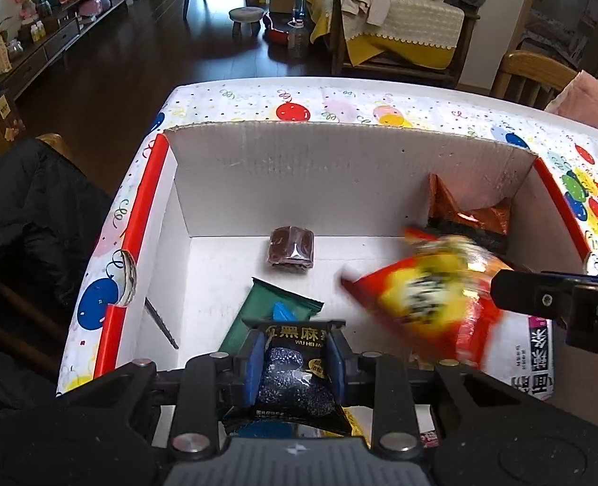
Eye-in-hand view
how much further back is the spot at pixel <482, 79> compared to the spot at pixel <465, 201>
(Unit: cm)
Approximately 165.4 cm
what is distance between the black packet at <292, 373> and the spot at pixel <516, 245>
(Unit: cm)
Approximately 22.4 cm
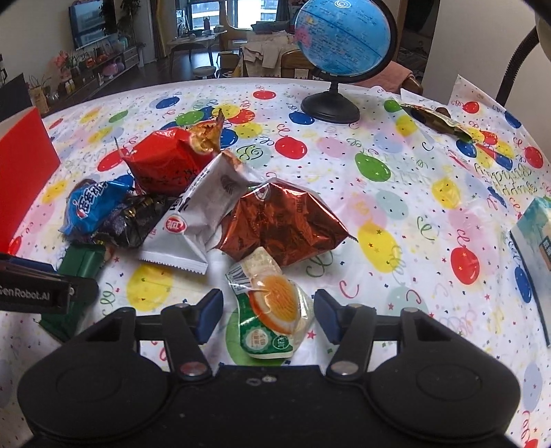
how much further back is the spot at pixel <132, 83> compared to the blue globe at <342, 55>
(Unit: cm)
Approximately 240.7 cm
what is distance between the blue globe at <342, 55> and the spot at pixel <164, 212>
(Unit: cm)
Approximately 27.9 cm
